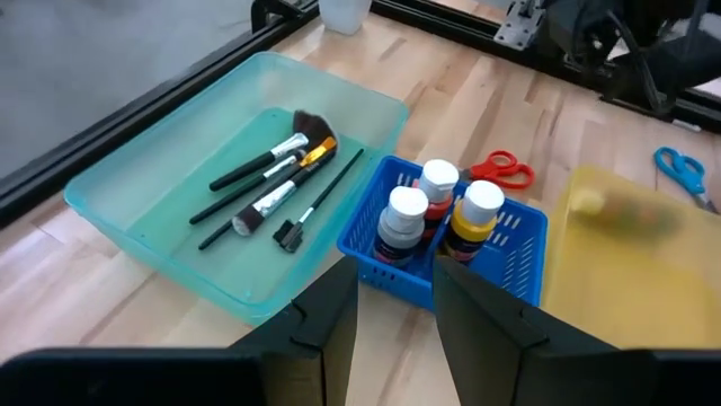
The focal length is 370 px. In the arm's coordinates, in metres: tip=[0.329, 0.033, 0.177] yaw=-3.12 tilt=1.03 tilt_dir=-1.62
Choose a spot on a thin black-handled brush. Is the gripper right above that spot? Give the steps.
Thin black-handled brush: at (311, 129)
Going straight down, the gripper lands at: (347, 401)
Gap right in the image ~ -0.050 m
Gap up in the image ~ 0.274 m
Image right, in the arm's axes = (cos(yaw), sin(yaw)) = (cos(-3.12), sin(-3.12)) = (-1.000, -0.022)
Image up, in the arm's axes = (-sin(yaw), cos(yaw)) = (0.022, -1.000)
Move = gap right * image right + gap up * image up = -0.050 * (-1.000, -0.022) + 0.274 * (0.022, -1.000) = (0.056, -0.273) m
New position = tip + move = (0.329, 0.033) + (0.056, -0.273) = (0.385, -0.240) m
Length of the move = sqrt(0.056**2 + (-0.273)**2) = 0.279 m
Lined up (within 0.02 m)? 0.279 >= 0.02, so no
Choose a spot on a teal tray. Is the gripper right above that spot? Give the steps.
Teal tray: at (139, 195)
Going straight down, the gripper lands at: (347, 401)
Gap right in the image ~ -0.197 m
Gap up in the image ~ 0.159 m
Image right, in the arm's axes = (cos(yaw), sin(yaw)) = (cos(-3.12), sin(-3.12)) = (-1.000, -0.022)
Image up, in the arm's axes = (-sin(yaw), cos(yaw)) = (0.022, -1.000)
Move = gap right * image right + gap up * image up = -0.197 * (-1.000, -0.022) + 0.159 * (0.022, -1.000) = (0.200, -0.155) m
New position = tip + move = (0.329, 0.033) + (0.200, -0.155) = (0.529, -0.122) m
Length of the move = sqrt(0.200**2 + (-0.155)**2) = 0.253 m
Lined up (within 0.02 m)? 0.253 >= 0.02, so no
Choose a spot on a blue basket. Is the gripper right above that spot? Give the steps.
Blue basket: at (507, 263)
Going straight down, the gripper lands at: (347, 401)
Gap right in the image ~ 0.144 m
Gap up in the image ~ 0.116 m
Image right, in the arm's axes = (cos(yaw), sin(yaw)) = (cos(-3.12), sin(-3.12)) = (-1.000, -0.022)
Image up, in the arm's axes = (-sin(yaw), cos(yaw)) = (0.022, -1.000)
Move = gap right * image right + gap up * image up = 0.144 * (-1.000, -0.022) + 0.116 * (0.022, -1.000) = (-0.141, -0.119) m
New position = tip + move = (0.329, 0.033) + (-0.141, -0.119) = (0.188, -0.086) m
Length of the move = sqrt((-0.141)**2 + (-0.119)**2) = 0.185 m
Lined up (within 0.02 m)? 0.185 >= 0.02, so no
